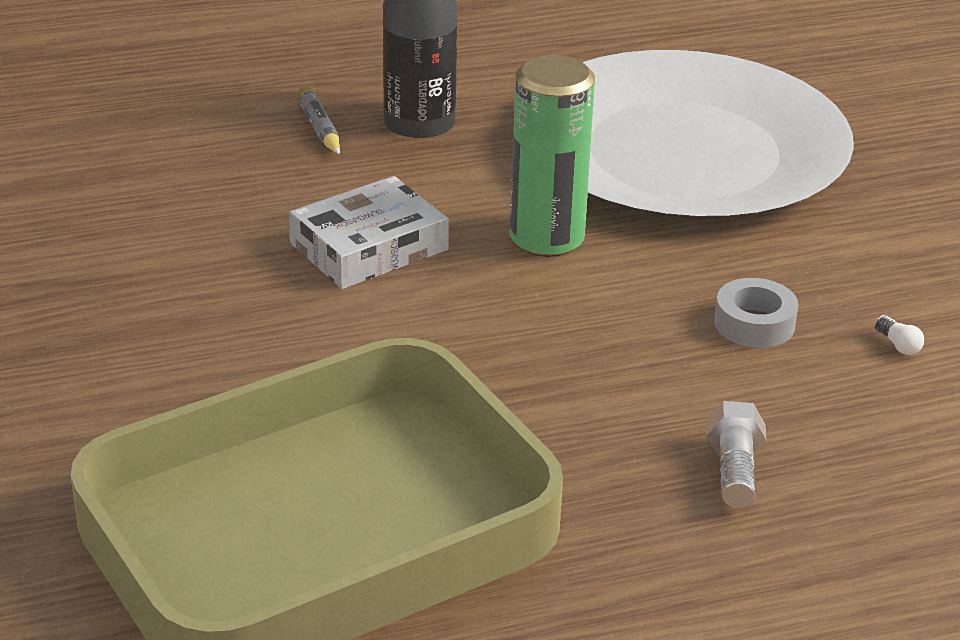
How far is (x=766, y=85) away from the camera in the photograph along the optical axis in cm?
148.3

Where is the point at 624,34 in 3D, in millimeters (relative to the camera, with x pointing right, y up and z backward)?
(123, 242, -1586)

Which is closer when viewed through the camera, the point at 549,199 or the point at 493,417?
the point at 493,417

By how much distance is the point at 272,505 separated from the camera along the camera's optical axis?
1083 mm

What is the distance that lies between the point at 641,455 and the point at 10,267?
460mm

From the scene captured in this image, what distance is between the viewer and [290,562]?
3.426 feet

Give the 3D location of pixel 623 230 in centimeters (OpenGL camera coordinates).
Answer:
(10.3, 6.4, -133.6)

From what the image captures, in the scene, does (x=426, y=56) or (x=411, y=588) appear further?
(x=426, y=56)

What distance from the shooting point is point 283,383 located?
1.120 m

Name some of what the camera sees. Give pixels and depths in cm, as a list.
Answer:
- can (551, 154): 125.3 cm
- tray (317, 499): 108.8 cm

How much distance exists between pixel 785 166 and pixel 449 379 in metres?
0.389

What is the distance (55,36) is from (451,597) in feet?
2.426

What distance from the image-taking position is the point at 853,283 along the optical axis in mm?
1288

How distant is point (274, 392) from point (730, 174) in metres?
0.441

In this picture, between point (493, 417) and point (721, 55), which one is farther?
point (721, 55)

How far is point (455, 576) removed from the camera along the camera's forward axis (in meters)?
1.021

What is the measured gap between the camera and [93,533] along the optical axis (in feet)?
3.377

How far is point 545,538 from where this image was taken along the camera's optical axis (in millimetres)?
1049
